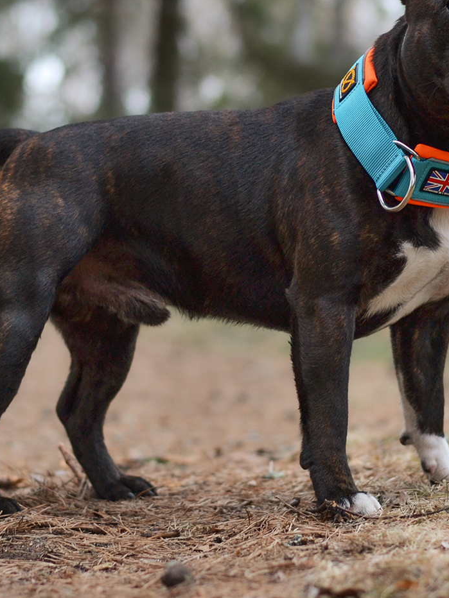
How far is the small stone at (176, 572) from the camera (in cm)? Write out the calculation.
Endpoints: (160, 576), (193, 576)
True size ≈ 9.2 cm
Apparent size = 193 - 160 = 33 px
Focal length ≈ 860 px
Distance = focal length * true size / apparent size = 860 * 9.2 / 33 = 239.8 cm
